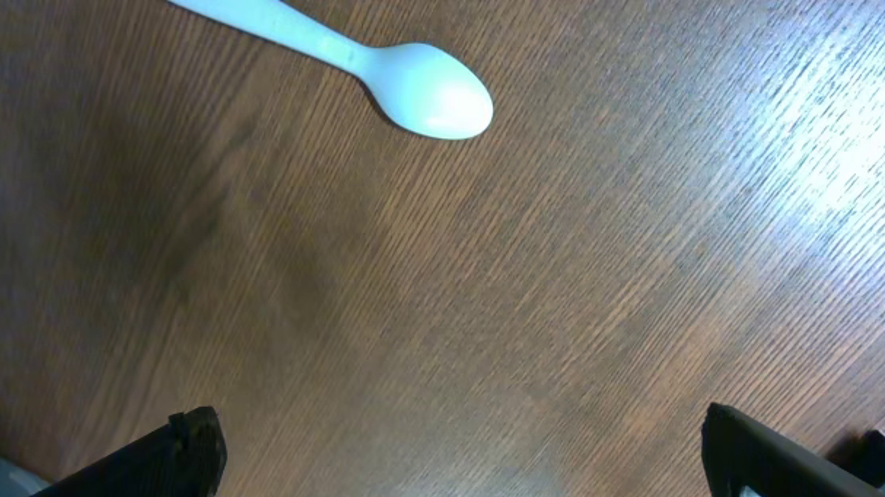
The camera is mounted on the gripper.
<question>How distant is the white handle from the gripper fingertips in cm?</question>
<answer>17.7 centimetres</answer>
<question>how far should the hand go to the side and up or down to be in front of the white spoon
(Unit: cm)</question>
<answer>0.9 centimetres left, 5.3 centimetres up</answer>
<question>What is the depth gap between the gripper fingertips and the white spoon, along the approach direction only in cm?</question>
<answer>12.9 centimetres</answer>
